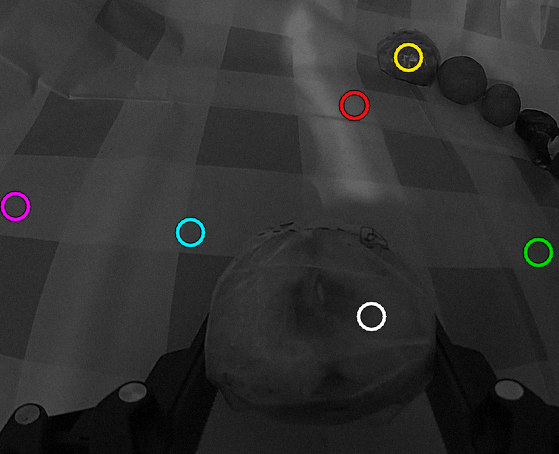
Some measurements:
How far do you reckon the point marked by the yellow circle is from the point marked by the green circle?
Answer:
around 19.5 cm
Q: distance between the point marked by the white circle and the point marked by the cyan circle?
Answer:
around 9.7 cm
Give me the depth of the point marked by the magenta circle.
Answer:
around 15.8 cm
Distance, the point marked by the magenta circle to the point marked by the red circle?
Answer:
around 22.5 cm
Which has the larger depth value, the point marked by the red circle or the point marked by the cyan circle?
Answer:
the point marked by the red circle
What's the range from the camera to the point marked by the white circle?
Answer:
around 9.2 cm
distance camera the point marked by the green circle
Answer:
around 19.3 cm
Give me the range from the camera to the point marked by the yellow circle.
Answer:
around 29.1 cm
